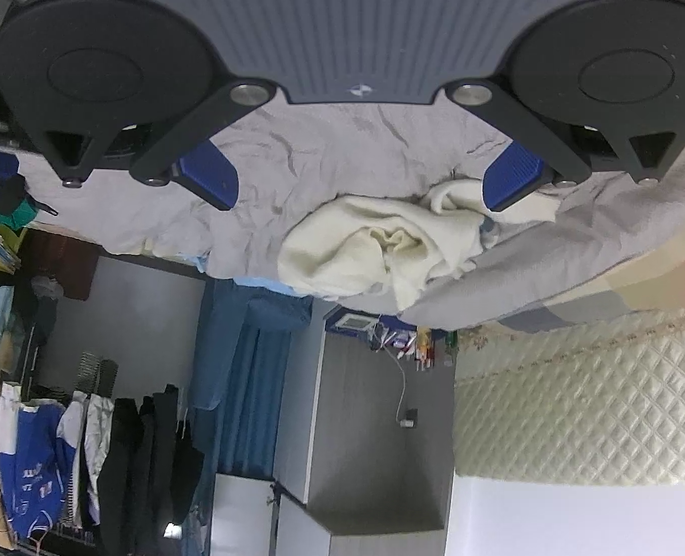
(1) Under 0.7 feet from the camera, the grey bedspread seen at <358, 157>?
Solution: Nope
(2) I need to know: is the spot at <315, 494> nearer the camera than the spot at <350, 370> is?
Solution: Yep
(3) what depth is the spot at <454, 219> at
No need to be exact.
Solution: 2 feet
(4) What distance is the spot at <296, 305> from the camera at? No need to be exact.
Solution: 6 feet
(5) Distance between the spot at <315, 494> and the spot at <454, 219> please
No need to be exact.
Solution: 5 feet
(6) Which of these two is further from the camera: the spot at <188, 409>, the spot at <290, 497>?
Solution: The spot at <188, 409>
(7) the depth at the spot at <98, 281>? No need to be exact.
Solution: 8 feet
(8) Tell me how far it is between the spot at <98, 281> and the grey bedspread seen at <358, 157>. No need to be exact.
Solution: 8 feet
